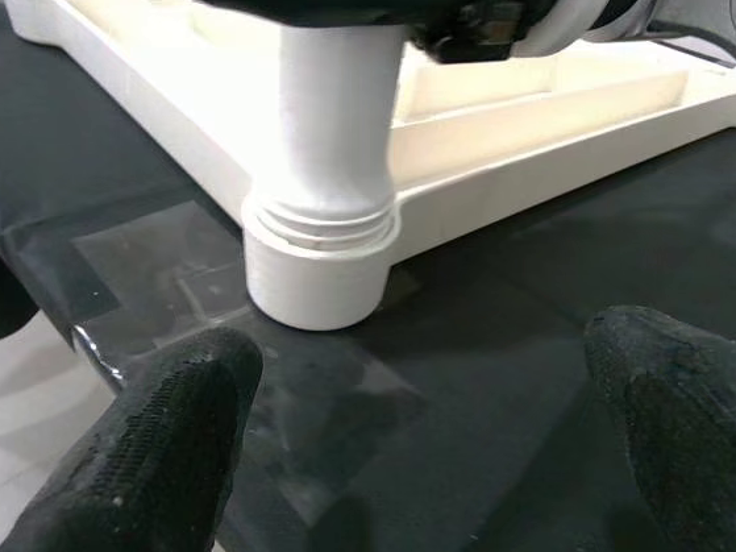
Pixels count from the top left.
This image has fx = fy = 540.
[request] In this image, which is closer: pixel (369, 46) or pixel (117, 278)?
[reply] pixel (369, 46)
[request] Looking at this photo, is the corner socket at (317, 260) farther from the camera than pixel (129, 233)?
[reply] no
[request] Figure out the depth difference between pixel (62, 34) and the closer pixel (133, 339)
Measure in cm.
[reply] about 15.6 centimetres
[request] Pixel (188, 368) — depth (cm)?
[reply] about 8.0 centimetres
[request] I'd like the distance from the camera to pixel (156, 431). Measure in cm.
[reply] about 6.9 centimetres
